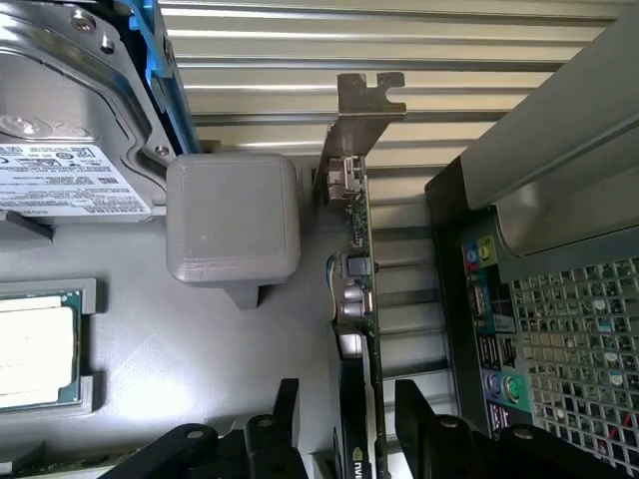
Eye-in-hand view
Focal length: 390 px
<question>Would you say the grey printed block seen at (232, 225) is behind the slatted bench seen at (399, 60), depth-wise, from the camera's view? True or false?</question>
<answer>False.</answer>
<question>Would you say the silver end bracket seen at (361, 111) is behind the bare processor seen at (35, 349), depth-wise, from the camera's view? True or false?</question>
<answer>False.</answer>
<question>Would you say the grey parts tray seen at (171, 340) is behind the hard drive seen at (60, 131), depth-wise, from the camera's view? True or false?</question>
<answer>True.</answer>
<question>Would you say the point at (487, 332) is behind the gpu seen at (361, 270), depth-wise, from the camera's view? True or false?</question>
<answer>True.</answer>
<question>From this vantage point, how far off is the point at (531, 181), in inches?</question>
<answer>6.0 inches.</answer>
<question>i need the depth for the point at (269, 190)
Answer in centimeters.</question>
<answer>8.5 centimeters.</answer>
